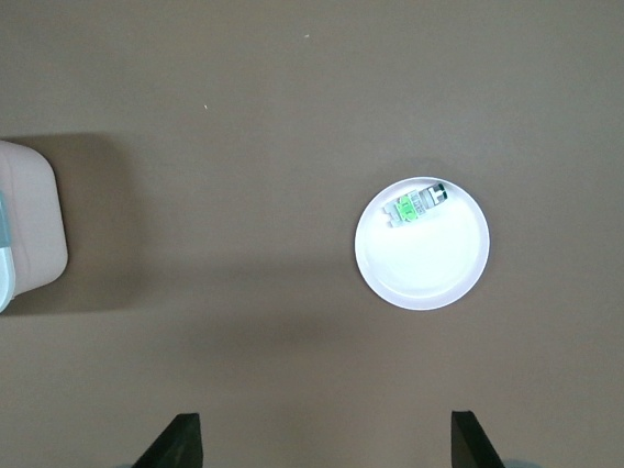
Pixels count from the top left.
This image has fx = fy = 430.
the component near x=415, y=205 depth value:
56 centimeters.
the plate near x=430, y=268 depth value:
60 centimeters.
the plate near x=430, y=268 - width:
19 centimeters.
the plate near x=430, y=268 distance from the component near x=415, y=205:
10 centimeters.
